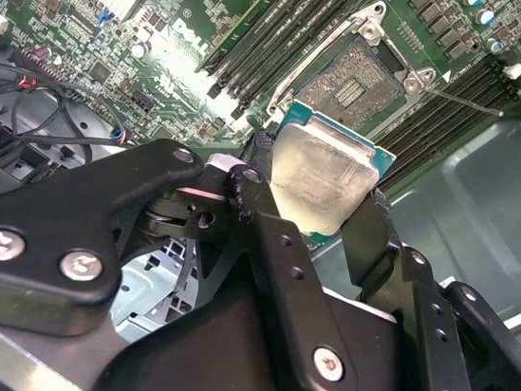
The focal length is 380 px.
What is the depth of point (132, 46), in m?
0.248
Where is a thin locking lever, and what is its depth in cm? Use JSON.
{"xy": [463, 101], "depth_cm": 26.1}
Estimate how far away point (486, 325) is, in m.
0.100
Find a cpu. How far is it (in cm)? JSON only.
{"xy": [321, 174], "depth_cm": 14.3}
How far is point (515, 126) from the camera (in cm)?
26.3
